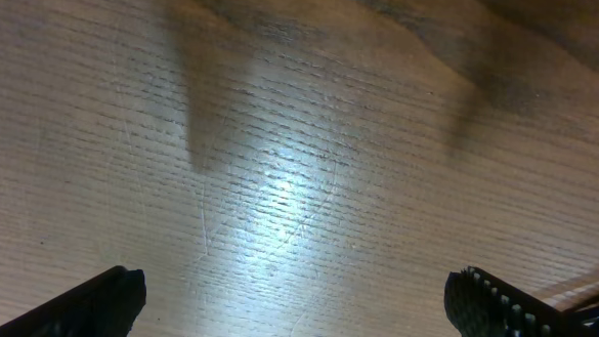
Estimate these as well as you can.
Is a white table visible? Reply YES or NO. NO.
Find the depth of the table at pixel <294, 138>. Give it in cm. 11.8 centimetres.
